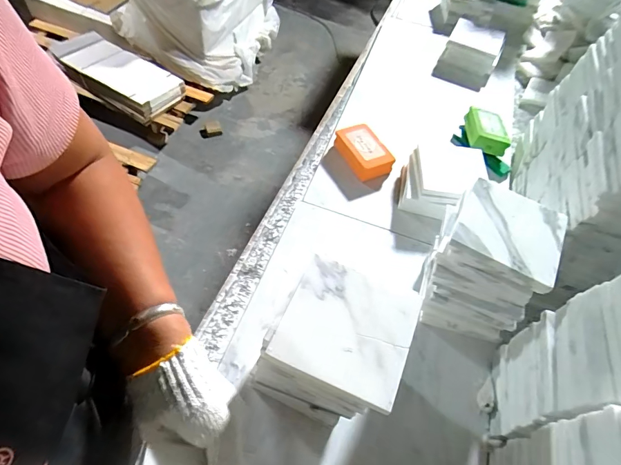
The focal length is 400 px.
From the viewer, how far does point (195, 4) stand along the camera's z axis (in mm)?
1282

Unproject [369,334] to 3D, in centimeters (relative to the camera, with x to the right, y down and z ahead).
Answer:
(4.7, 8.0, 30.9)

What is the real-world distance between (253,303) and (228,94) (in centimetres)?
130.3

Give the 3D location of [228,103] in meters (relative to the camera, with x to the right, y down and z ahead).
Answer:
(-0.331, -0.517, 1.610)

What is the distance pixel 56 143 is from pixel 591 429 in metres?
0.41

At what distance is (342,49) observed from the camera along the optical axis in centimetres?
171.6

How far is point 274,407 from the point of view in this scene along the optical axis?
41.9cm

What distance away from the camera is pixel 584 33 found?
2.544ft

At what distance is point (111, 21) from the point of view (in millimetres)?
1438

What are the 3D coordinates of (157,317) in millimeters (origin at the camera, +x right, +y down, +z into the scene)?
(-121, 67, 311)

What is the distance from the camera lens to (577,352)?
322 mm

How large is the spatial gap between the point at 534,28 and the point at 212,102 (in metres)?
1.11

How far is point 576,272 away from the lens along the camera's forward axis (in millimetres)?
453

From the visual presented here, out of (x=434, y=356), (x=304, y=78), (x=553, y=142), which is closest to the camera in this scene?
(x=434, y=356)

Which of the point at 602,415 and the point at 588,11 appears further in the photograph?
the point at 588,11

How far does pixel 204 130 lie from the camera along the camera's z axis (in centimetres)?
156.0

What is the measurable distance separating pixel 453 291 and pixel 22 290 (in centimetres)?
38.6

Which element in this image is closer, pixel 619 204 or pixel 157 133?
pixel 619 204

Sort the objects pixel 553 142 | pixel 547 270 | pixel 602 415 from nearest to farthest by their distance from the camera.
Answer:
pixel 602 415
pixel 547 270
pixel 553 142

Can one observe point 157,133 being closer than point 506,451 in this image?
No

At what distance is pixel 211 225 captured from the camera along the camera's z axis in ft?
4.58

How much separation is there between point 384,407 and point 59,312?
214mm

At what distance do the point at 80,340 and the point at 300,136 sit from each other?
1426mm
